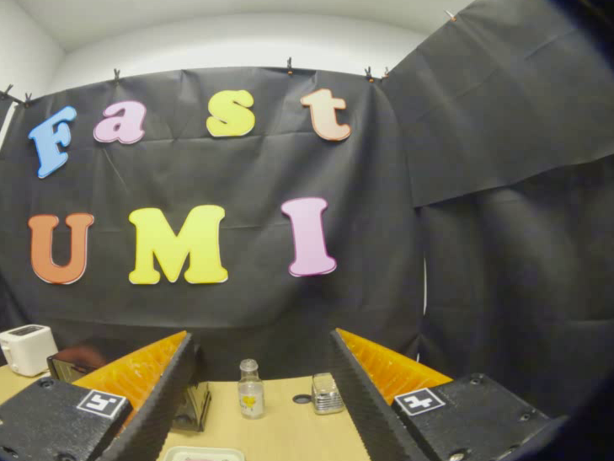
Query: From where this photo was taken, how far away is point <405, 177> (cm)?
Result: Approximately 107.2 cm
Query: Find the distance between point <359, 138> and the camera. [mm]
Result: Approximately 1045 mm
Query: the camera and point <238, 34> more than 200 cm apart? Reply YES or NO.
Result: NO
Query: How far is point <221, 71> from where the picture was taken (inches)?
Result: Approximately 38.4 in
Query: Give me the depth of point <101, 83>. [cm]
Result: Approximately 79.2 cm
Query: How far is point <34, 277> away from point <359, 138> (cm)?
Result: Approximately 148.3 cm
